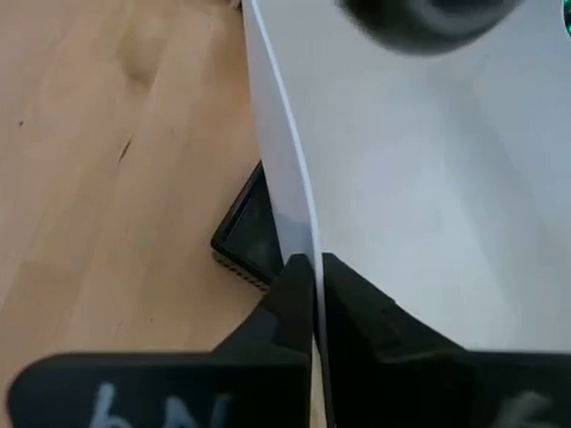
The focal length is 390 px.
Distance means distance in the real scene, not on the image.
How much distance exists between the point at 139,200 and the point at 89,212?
4.5 centimetres

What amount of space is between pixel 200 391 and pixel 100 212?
337 mm

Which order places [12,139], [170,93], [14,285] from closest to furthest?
[14,285], [12,139], [170,93]

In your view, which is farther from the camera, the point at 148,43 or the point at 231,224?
the point at 148,43

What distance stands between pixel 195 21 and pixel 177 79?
0.336 feet

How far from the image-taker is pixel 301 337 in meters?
0.06

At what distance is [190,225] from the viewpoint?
1.207ft

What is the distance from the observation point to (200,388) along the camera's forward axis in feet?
0.11

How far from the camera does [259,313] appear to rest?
0.231 feet

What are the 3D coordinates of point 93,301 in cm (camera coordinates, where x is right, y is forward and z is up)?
(-15.6, 30.3, -7.1)

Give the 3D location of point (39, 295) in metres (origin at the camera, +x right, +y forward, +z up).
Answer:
(-0.190, 0.286, -0.063)

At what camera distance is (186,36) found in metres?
0.46

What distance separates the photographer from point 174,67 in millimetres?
434

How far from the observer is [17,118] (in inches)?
12.87

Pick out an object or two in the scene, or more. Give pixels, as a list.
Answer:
- hollow (426, 178)

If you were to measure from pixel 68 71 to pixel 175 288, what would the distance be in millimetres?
241

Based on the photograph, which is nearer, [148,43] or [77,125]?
[77,125]

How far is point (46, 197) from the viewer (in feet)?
1.03
